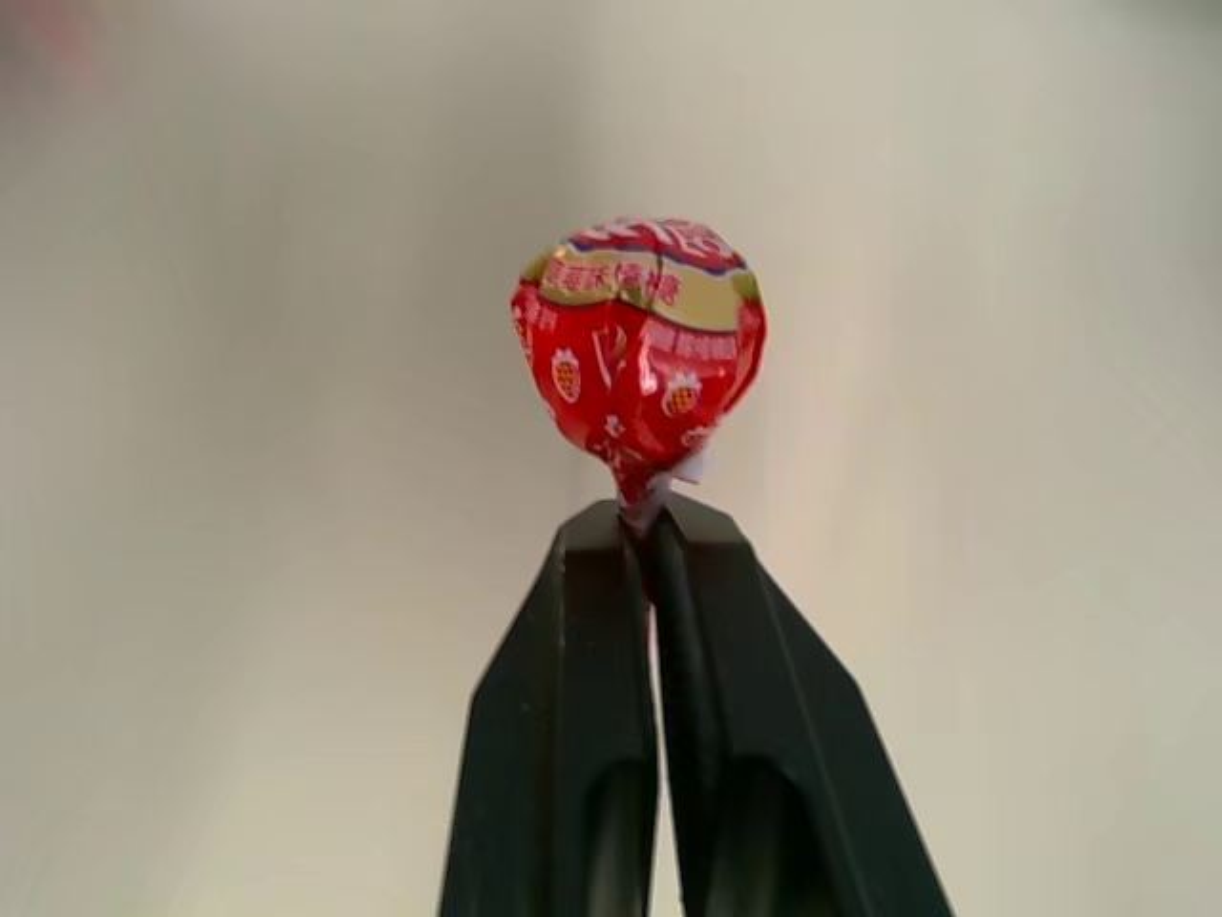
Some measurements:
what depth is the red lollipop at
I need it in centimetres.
8.1

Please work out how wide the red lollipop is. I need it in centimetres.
2.8

